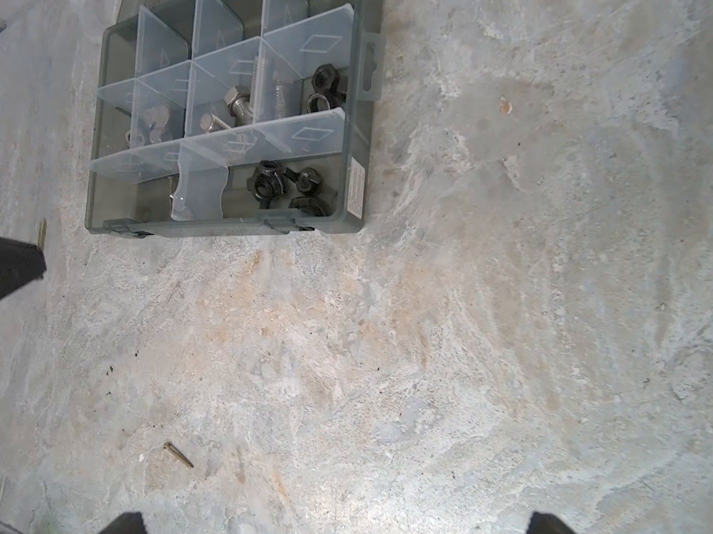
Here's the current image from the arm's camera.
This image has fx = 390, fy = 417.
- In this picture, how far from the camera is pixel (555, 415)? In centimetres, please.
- 23.4 cm
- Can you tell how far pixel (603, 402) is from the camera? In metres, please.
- 0.226 m
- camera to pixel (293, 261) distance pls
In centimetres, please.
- 33.3 cm
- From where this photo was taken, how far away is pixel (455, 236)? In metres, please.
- 0.278 m
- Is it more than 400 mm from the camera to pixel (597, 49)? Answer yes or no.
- no
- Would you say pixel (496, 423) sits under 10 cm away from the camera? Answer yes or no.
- no
